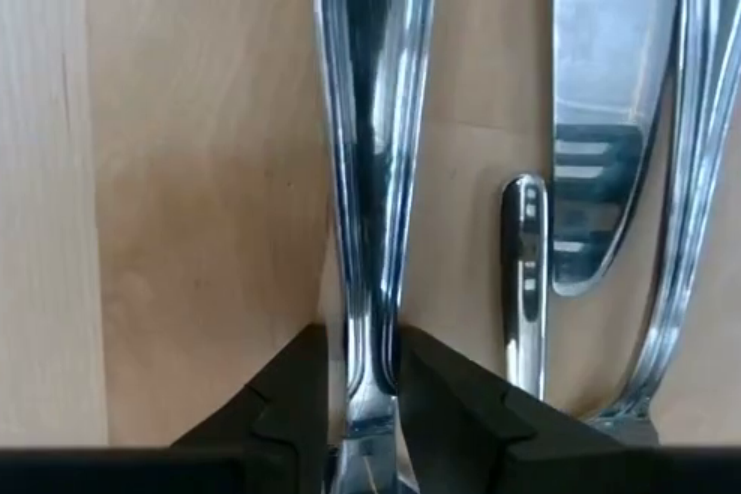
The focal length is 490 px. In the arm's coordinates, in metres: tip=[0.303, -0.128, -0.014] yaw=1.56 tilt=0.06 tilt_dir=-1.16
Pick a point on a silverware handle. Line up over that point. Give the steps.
Silverware handle: at (362, 225)
Spot straight below the gripper: (357, 355)
Gap right in the image ≈ 0.000 m
Gap up in the image ≈ 0.032 m
Image right, in the arm's axes = (cos(yaw), sin(yaw)) = (cos(1.56), sin(1.56)) = (0.011, 1.000)
Image up, in the arm's axes = (-sin(yaw), cos(yaw)) = (-1.000, 0.011)
Move = gap right × image right + gap up × image up = 0.000 × (0.011, 1.000) + 0.032 × (-1.000, 0.011) = (-0.032, 0.000) m
Target = tip + move = (0.303, -0.128) + (-0.032, 0.000) = (0.271, -0.128) m
Length of the move = √((-0.032)² + 0.000²) = 0.032 m
Lined up already (within 0.02 m)? 0.032 ≥ 0.02, so no
